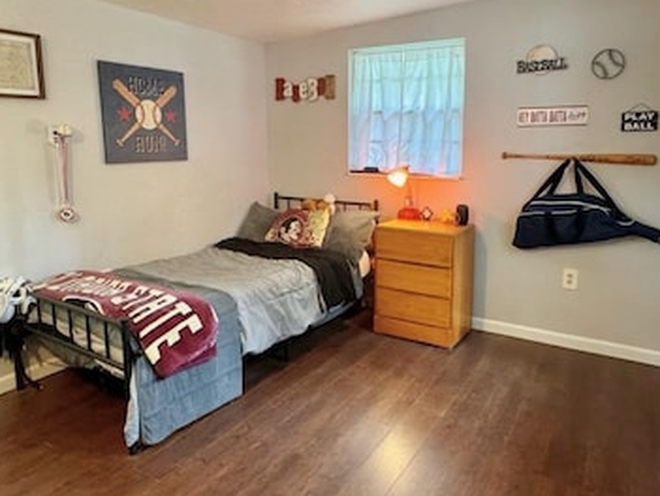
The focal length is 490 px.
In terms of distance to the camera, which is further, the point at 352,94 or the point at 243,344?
the point at 352,94

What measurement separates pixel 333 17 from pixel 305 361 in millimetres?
2223

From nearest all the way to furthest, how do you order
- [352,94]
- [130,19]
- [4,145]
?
[4,145] < [130,19] < [352,94]

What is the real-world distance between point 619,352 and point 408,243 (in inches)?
54.5

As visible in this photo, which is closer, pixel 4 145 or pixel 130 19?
pixel 4 145

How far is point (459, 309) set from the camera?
3.05 m

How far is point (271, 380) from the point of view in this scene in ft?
8.87

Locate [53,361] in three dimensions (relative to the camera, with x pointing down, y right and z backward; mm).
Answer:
(612, -1512, -2818)

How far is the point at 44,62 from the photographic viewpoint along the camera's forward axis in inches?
100

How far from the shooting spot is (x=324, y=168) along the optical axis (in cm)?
376

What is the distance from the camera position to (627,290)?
2743 millimetres

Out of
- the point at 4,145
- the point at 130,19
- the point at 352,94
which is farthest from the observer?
the point at 352,94

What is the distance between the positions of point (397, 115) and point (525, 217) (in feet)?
3.65

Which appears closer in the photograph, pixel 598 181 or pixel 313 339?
pixel 598 181

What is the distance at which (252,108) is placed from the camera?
382cm

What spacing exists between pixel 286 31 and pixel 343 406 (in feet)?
8.58

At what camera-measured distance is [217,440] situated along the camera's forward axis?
2.19m

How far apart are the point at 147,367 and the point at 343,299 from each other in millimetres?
1318

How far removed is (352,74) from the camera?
345 cm

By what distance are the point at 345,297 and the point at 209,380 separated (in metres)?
1.05

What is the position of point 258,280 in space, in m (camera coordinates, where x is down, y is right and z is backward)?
(0.17, -0.38, -2.70)

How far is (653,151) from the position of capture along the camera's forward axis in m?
2.53

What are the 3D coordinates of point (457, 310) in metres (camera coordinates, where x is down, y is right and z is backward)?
(0.38, 0.81, -3.02)
